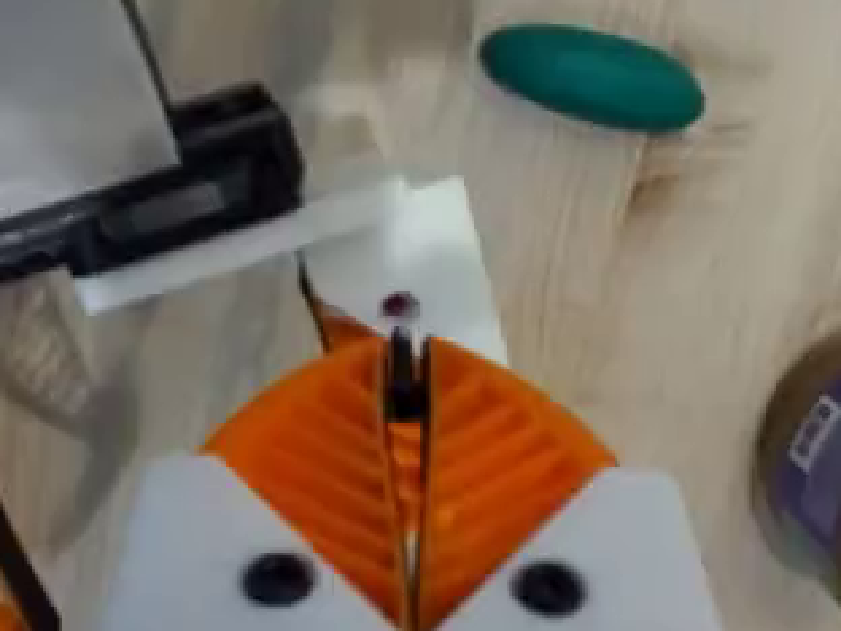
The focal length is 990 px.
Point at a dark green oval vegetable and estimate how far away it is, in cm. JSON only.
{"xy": [583, 74], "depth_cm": 36.8}
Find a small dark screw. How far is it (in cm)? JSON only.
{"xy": [548, 589], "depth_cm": 12.3}
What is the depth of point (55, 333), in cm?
39.7
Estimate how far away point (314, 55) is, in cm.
37.8
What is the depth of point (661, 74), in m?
0.373
